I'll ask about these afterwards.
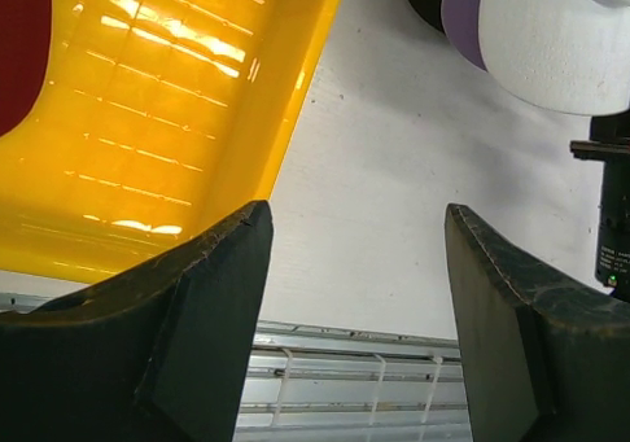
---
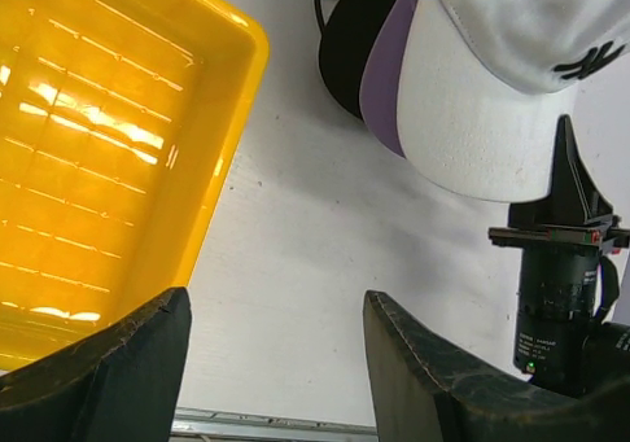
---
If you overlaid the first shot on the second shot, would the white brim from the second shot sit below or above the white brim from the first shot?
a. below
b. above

a.

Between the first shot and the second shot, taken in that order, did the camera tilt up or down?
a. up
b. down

a.

